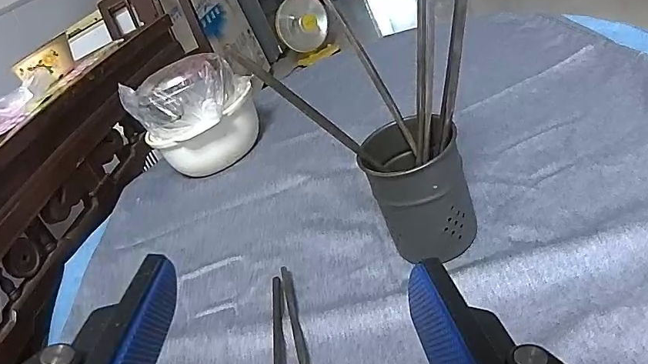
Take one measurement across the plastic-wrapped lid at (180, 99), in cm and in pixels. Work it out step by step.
Actual size ≈ 16.3 cm
Edge pixels: (136, 119), (236, 76)
Size in pixels = sqrt((236 - 136)^2 + (119 - 76)^2) = 109 px
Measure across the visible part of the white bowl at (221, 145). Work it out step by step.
Actual size ≈ 14.9 cm
Edge pixels: (166, 160), (257, 119)
Size in pixels = sqrt((257 - 166)^2 + (160 - 119)^2) = 100 px
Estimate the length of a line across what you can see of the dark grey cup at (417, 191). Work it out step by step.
Actual size ≈ 7.2 cm
Edge pixels: (376, 201), (466, 181)
Size in pixels = sqrt((466 - 376)^2 + (201 - 181)^2) = 92 px
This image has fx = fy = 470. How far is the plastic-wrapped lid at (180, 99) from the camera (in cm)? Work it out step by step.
Depth = focal length * actual size / size in pixels = 470 * 16.3 / 109 = 70.3 cm
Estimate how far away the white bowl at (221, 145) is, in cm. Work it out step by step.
Depth = focal length * actual size / size in pixels = 470 * 14.9 / 100 = 70.0 cm
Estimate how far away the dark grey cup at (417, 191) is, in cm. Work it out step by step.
Depth = focal length * actual size / size in pixels = 470 * 7.2 / 92 = 36.8 cm
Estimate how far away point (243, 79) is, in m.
0.722
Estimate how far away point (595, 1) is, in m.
2.013
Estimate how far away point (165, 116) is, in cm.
65.6
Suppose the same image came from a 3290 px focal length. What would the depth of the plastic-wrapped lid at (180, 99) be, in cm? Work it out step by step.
Depth = focal length * actual size / size in pixels = 3290 * 16.3 / 109 = 492.0 cm
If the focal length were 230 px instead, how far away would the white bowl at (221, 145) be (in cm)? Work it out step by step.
Depth = focal length * actual size / size in pixels = 230 * 14.9 / 100 = 34.3 cm
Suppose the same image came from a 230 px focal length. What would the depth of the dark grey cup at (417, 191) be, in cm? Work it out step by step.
Depth = focal length * actual size / size in pixels = 230 * 7.2 / 92 = 18.0 cm
